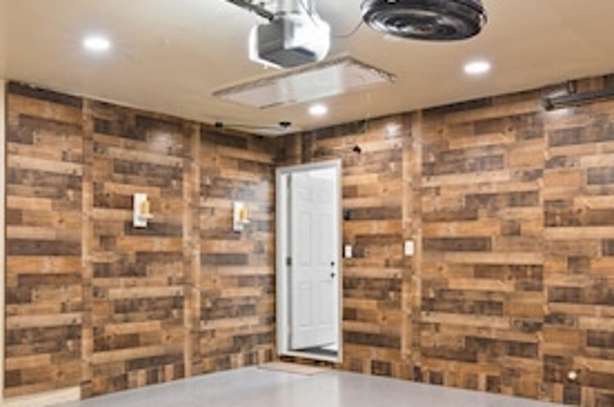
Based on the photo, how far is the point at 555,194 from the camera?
5.21 metres

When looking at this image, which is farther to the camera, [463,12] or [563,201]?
[563,201]

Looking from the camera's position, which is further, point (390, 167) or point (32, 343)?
point (390, 167)

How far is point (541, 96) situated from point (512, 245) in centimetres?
130

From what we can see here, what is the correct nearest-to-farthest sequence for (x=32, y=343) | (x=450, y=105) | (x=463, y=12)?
(x=463, y=12)
(x=32, y=343)
(x=450, y=105)

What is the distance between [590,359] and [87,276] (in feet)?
14.2

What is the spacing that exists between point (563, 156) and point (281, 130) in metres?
3.07

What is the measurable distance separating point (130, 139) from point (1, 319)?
2054 mm

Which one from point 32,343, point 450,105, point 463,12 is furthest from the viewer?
point 450,105

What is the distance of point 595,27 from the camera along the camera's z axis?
13.2ft

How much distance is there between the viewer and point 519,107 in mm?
5493

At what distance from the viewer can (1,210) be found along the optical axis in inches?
189

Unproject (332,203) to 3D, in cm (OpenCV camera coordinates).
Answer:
(32, 4, 807)

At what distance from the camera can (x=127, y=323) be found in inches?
221

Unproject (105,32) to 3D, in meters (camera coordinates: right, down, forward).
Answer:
(-1.29, -1.07, 3.94)

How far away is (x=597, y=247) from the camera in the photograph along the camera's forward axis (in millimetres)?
4945

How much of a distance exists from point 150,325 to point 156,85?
2294 millimetres

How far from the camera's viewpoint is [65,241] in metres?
5.21

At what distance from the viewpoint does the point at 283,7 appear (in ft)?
10.7

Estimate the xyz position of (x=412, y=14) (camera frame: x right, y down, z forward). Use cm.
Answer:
(45, -80, 273)

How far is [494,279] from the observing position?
5473 millimetres

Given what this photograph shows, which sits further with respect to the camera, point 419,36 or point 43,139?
point 43,139

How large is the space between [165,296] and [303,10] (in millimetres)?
3627
